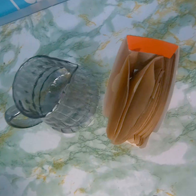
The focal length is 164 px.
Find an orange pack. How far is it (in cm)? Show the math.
Location: (139, 95)
Edges: (107, 85), (170, 99)
Apparent span = √((170 - 107)² + (99 - 85)²) = 65 px
True span ≈ 6.8 cm
Depth = focal length · true span / apparent span = 164 · 6.8 / 65 = 17.2 cm
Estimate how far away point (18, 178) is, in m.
0.306
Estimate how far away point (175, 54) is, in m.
0.164
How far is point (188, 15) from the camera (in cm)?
27.2
